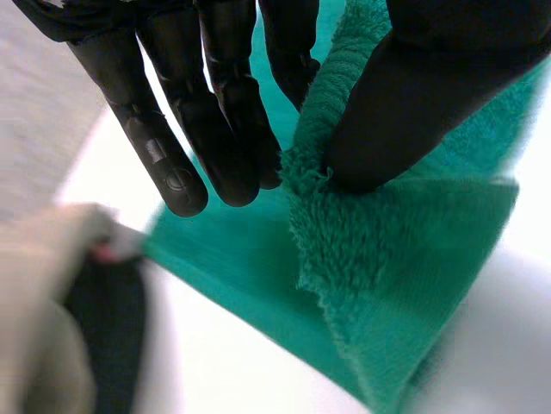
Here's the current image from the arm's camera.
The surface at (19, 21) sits 54.3 centimetres from the camera.
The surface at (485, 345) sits 21.3 centimetres from the camera.
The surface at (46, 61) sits 57.5 centimetres from the camera.
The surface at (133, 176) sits 43.4 centimetres from the camera.
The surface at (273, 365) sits 27.3 centimetres from the camera.
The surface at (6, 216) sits 58.3 centimetres from the camera.
